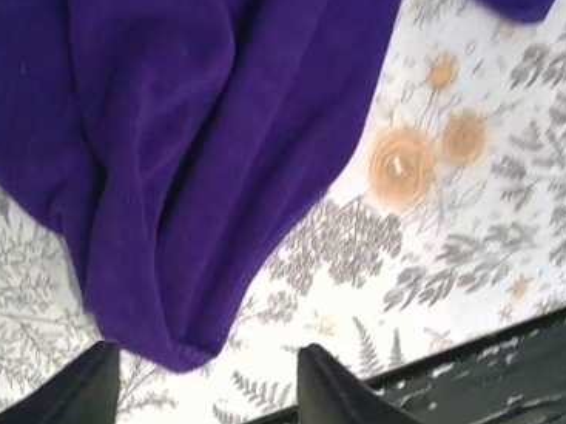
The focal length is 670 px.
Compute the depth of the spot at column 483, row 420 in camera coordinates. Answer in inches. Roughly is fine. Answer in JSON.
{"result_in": 16}
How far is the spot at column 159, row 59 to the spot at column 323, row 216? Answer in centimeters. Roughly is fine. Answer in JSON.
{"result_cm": 12}
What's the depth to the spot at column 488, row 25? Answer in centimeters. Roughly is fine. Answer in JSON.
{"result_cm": 38}
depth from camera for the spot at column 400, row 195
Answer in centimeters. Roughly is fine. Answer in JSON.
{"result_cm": 36}
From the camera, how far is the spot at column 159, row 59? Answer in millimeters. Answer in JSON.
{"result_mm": 276}
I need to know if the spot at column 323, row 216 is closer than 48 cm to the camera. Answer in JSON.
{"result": true}
